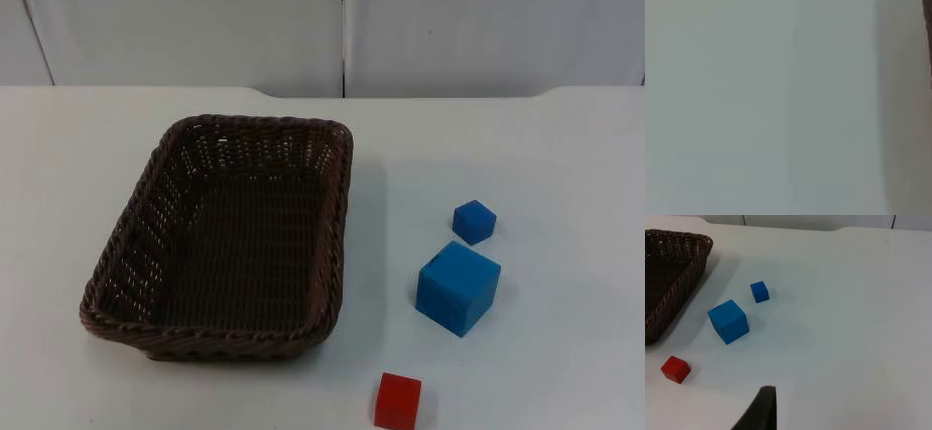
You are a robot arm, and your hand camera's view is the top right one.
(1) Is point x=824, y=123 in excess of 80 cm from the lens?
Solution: no
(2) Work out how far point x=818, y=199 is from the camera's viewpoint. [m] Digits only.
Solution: 0.474
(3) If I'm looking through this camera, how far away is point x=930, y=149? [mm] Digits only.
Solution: 511
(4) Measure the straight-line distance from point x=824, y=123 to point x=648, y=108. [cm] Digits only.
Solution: 13.7
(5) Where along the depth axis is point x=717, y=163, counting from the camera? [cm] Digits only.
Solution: 49.0
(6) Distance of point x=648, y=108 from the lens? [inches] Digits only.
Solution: 20.5
